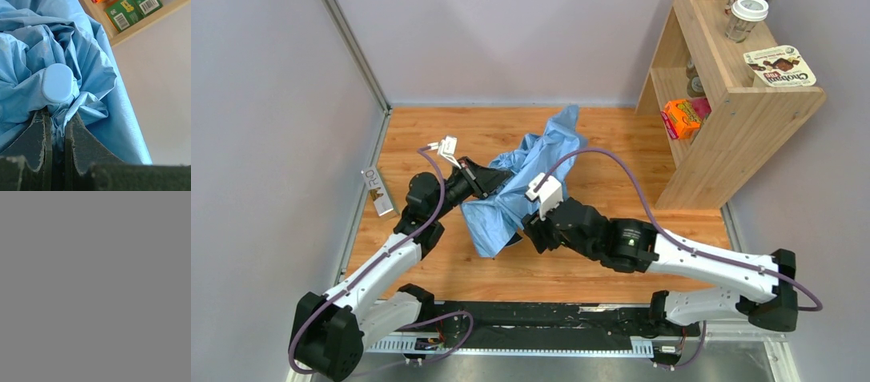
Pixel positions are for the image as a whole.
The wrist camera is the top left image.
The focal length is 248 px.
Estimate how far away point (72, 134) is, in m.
0.098
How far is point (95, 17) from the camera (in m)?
0.549
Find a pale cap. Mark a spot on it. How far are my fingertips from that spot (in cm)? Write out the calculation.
Where the fingertips would meet: at (59, 109), depth ≈ 14.9 cm
Pale cap: at (57, 83), depth ≈ 12.2 cm
Ahead = object depth - fingertip depth = 12.2 - 14.9 = -2.7 cm
Right of the fingertips ≈ -0.1 cm
Down from the fingertips ≈ -1.6 cm
Straight-line distance = sqrt(ahead^2 + right^2 + down^2) = sqrt((-2.7)^2 + (-0.1)^2 + (-1.6)^2) = 3.1 cm
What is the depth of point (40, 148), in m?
0.084
